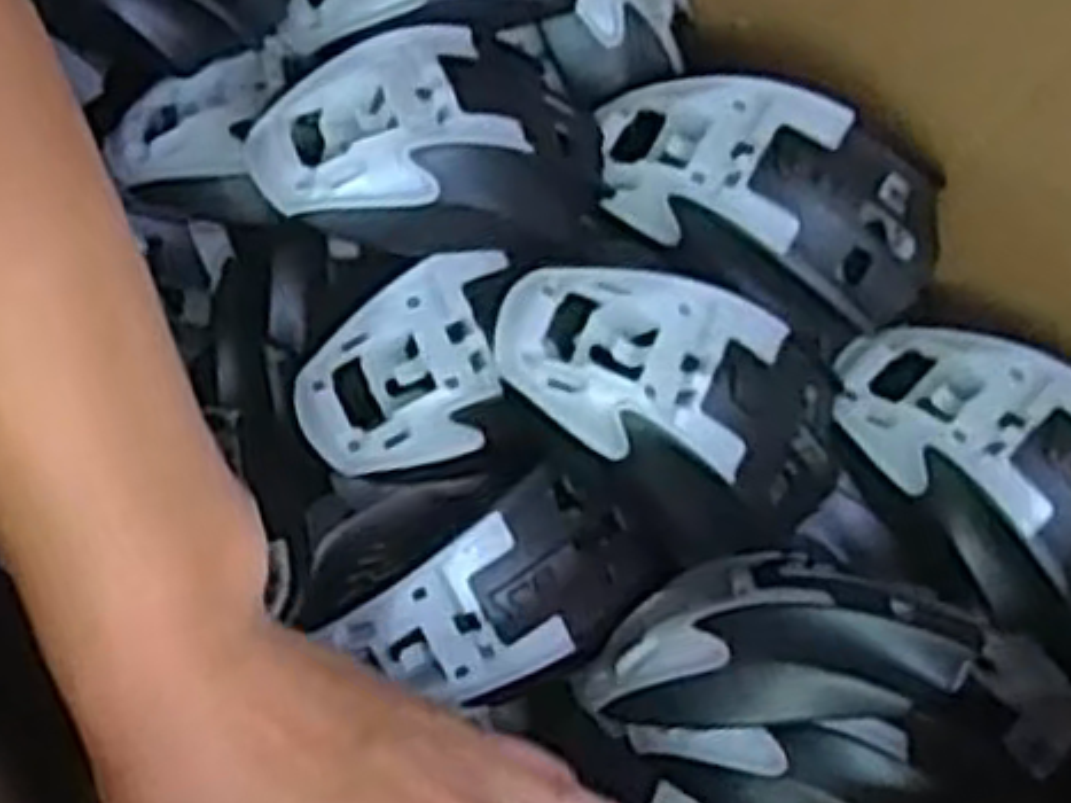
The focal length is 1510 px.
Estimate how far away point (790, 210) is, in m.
0.47
